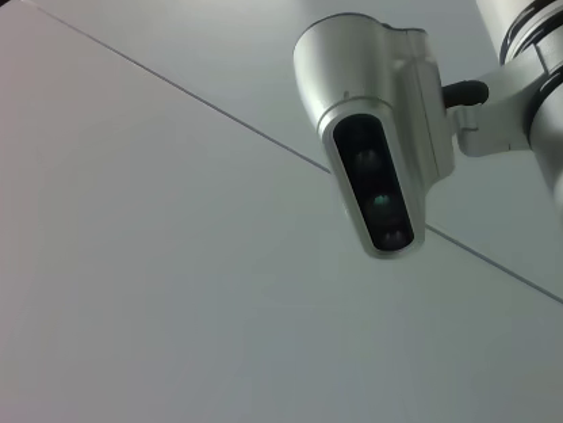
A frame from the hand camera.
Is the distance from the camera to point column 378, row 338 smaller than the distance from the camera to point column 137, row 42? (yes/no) yes
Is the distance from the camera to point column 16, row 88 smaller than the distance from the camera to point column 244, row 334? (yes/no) no
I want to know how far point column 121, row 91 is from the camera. approx. 87.6 cm
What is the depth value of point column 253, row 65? approx. 87.4 cm
